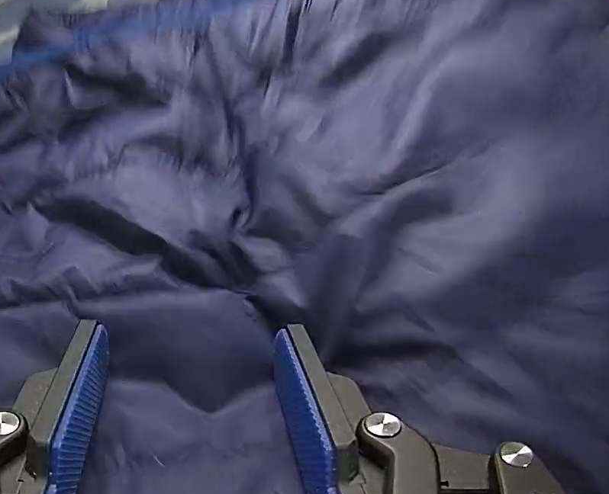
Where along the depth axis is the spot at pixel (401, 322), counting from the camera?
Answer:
In camera coordinates, the spot at pixel (401, 322) has a depth of 5.2 in.
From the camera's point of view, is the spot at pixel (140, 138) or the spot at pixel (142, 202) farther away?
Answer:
Of the spot at pixel (142, 202) and the spot at pixel (140, 138), the camera is farther from the spot at pixel (140, 138).
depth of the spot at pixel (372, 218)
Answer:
Looking through the camera, the spot at pixel (372, 218) is about 5.9 in away.
